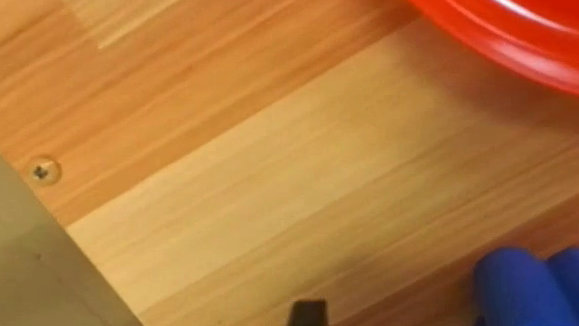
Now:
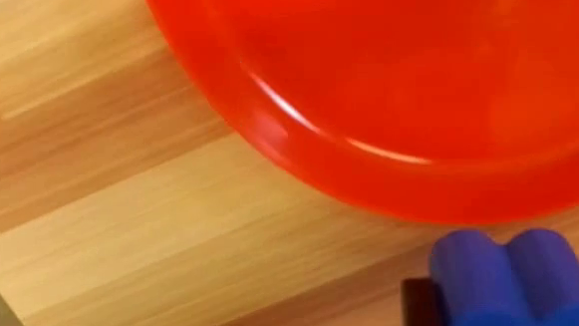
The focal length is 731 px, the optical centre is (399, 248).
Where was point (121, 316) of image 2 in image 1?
[259, 299]
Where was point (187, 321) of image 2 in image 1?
[343, 297]
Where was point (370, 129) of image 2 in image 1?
out of view
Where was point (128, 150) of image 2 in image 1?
[258, 71]
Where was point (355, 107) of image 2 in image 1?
out of view
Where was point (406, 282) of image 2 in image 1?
moved
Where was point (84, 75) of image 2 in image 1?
out of view
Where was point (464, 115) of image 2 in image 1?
out of view
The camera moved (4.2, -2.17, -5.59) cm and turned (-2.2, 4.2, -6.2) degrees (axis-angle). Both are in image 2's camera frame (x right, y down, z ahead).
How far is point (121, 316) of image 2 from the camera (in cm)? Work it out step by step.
In image 1: (259, 299)
Lens distortion: small
Without the rotation = (259, 299) rotated by (2.2, -4.2, 6.2) degrees = (200, 253)
Parallax in x = 200 - 121 = 79 px
Pixels from centre = 200 - 399 = -199 px
Depth = (focal length * move right - pixels from centre * move ahead) / parallax = (731 * 4.2 - (-199) * (-5.59)) / 79 = (3070.2 - 1112.41) / 79 = 1957.79 / 79 = 24.8 cm
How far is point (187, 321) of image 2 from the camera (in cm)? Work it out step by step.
In image 1: (343, 297)
Lens distortion: small
Without the rotation = (343, 297) rotated by (2.2, -4.2, 6.2) degrees = (285, 260)
Parallax in x = 285 - 187 = 98 px
Pixels from centre = 285 - 399 = -114 px
Depth = (focal length * move right - pixels from centre * move ahead) / parallax = (731 * 4.2 - (-114) * (-5.59)) / 98 = (3070.2 - 637.26) / 98 = 2432.94 / 98 = 24.8 cm
